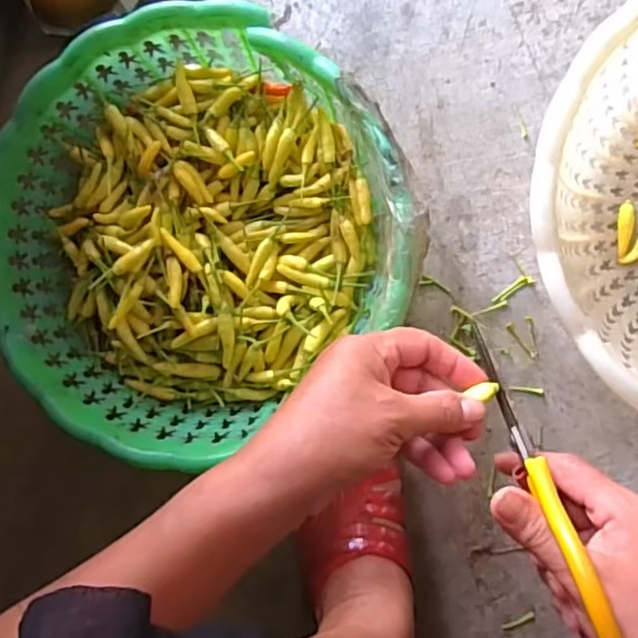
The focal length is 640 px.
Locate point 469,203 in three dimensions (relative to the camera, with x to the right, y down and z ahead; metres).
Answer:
(0.129, -0.099, 0.528)

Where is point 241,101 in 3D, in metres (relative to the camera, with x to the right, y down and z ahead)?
(-0.065, -0.183, 0.524)

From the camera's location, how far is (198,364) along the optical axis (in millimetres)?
534

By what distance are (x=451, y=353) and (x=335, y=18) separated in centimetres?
34.3

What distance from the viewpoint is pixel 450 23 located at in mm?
526

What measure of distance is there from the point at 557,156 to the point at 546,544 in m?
0.248

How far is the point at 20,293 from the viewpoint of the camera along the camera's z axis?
0.532 metres

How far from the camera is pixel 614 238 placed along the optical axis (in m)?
0.499

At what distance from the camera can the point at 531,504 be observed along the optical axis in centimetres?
31.9

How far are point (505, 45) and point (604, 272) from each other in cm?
20.9

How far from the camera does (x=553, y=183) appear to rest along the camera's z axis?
415mm

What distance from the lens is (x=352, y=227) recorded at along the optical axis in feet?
1.638

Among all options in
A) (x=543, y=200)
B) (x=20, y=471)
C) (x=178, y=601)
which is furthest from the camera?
(x=20, y=471)

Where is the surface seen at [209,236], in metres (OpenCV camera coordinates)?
(-0.090, -0.069, 0.524)

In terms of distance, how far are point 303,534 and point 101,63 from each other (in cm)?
41.1

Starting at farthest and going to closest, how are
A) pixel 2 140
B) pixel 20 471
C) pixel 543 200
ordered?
1. pixel 20 471
2. pixel 2 140
3. pixel 543 200

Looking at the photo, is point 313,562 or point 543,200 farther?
point 313,562

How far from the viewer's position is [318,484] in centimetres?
30.2

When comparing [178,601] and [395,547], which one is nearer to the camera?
[178,601]

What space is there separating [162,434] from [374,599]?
198 mm

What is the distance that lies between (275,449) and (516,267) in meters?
0.301

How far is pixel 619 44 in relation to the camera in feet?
1.327

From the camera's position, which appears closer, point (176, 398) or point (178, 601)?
point (178, 601)
